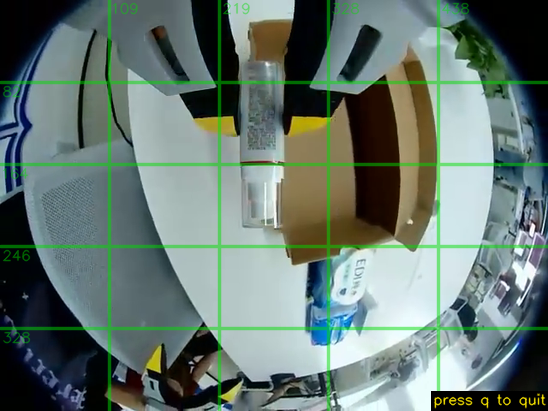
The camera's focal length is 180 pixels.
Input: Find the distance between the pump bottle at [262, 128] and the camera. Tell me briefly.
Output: 4.0 in or so.
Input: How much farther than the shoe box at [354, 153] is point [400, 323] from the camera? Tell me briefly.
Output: It's 7.5 in deeper.
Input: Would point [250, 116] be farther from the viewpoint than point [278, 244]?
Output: No
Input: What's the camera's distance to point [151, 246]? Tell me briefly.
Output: 11.8 in, roughly.
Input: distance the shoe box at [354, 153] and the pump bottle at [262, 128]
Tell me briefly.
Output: That's roughly 8.2 in.
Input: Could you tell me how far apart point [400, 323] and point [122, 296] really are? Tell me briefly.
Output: Roughly 32.8 in.
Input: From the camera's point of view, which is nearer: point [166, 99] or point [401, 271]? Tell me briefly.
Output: Point [166, 99] is closest.
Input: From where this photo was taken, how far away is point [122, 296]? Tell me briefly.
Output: I'd estimate 8.7 in.
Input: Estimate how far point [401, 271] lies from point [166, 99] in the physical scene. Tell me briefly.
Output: 23.9 in
